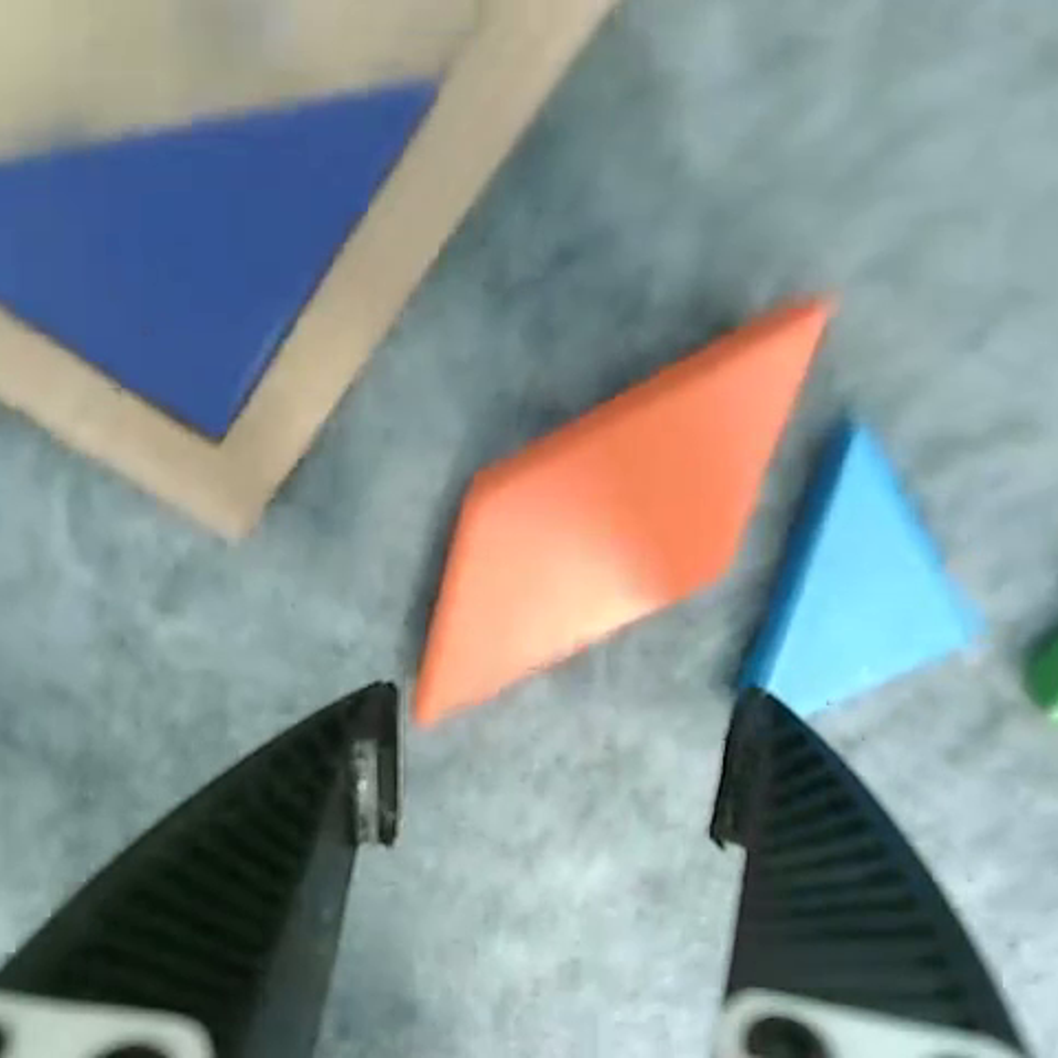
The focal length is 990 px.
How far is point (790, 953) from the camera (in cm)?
8.3
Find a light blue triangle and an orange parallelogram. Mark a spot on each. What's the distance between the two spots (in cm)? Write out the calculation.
Light blue triangle: pixel (858, 580), depth ~ 12.7 cm
Orange parallelogram: pixel (613, 516), depth ~ 12.3 cm
Gap in the image plane ~ 3.3 cm
Depth gap = 12.7 - 12.3 = 0.4 cm
Total distance = sqrt(gap in the image plane**2 + depth gap**2) = sqrt(3.3**2 + 0.4**2) = 3.3 cm
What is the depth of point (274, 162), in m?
0.108
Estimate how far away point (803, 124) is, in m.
0.113
